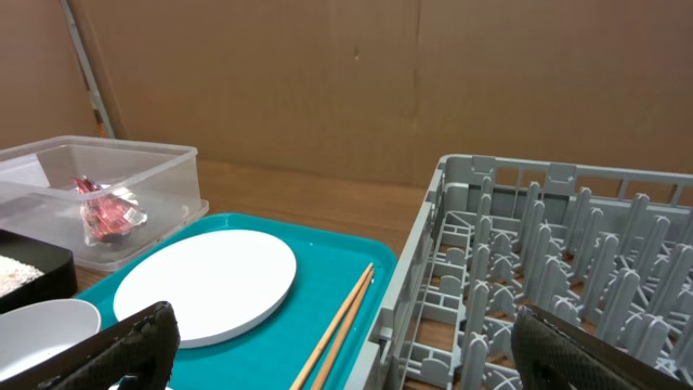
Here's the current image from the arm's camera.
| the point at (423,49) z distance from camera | 541 millimeters. |
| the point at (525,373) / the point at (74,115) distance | 1181 millimeters. |
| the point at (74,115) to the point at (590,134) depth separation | 445 millimeters. |
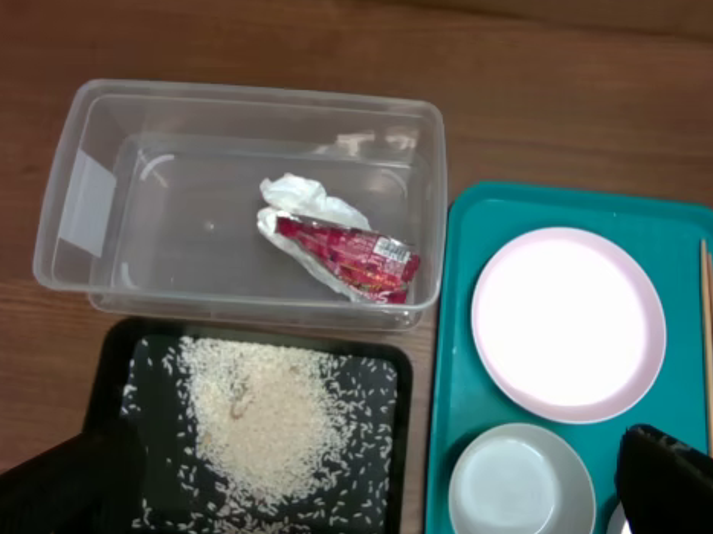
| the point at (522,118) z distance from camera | 541 millimeters. |
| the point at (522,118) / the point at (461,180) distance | 106 millimeters. |
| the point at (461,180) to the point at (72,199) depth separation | 94 millimeters. |
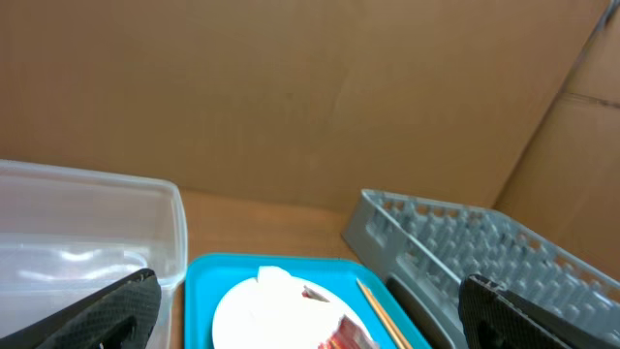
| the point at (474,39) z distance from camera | 700 millimeters. |
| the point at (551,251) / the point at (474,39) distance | 527 millimeters. |
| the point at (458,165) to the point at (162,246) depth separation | 460 millimeters. |
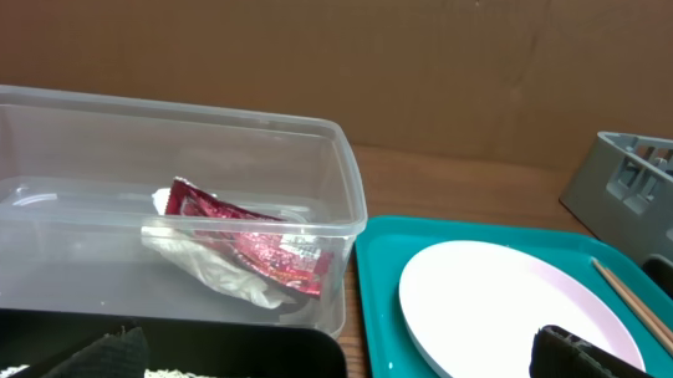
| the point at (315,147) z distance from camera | 397 millimeters. |
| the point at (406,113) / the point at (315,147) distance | 258 millimeters. |
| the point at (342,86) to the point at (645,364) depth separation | 269 millimeters. |
